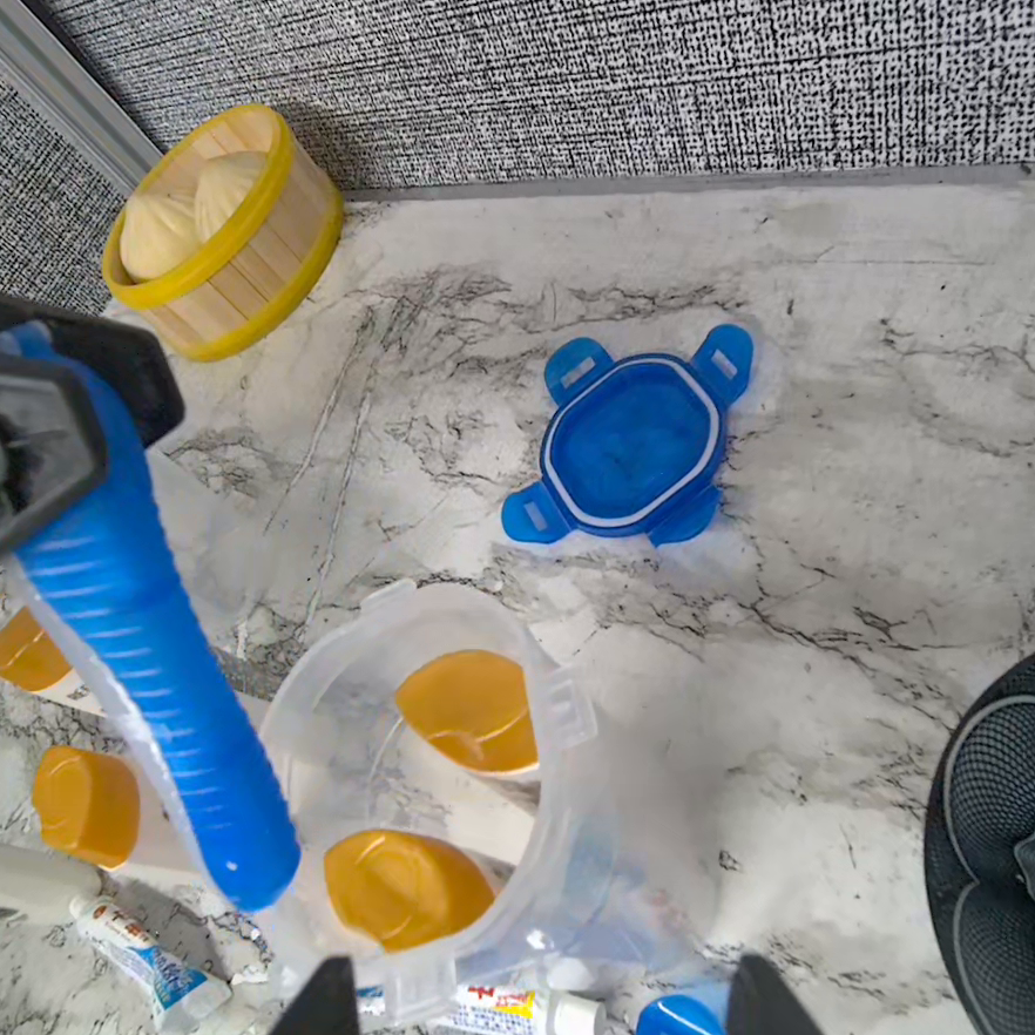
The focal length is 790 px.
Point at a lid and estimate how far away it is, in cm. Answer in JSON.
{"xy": [83, 782], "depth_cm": 24.4}
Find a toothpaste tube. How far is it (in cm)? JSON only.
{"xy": [185, 993], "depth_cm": 32.3}
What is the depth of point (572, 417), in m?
0.375
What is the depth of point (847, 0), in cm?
32.6
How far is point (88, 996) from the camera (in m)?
0.365
